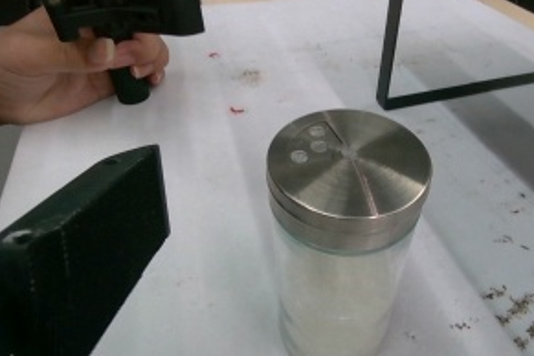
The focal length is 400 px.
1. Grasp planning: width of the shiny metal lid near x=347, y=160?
roughly 4.4 centimetres
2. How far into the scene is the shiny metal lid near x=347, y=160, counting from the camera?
roughly 11.6 centimetres
